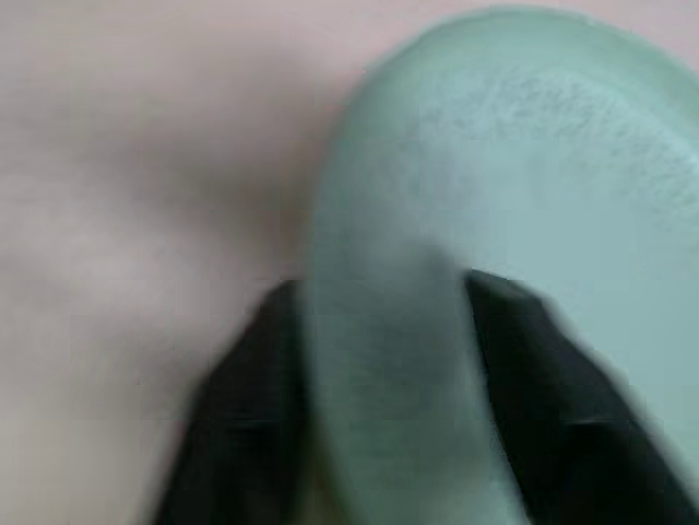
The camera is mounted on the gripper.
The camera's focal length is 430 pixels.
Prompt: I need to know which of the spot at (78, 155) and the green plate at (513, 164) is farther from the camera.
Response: green plate at (513, 164)

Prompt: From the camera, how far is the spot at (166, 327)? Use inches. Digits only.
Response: 3.8

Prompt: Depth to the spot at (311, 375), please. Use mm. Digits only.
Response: 86

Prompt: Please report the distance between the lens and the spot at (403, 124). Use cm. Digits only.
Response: 11.6

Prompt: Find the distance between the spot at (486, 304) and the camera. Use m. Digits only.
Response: 0.087

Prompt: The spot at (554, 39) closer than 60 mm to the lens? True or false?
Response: false

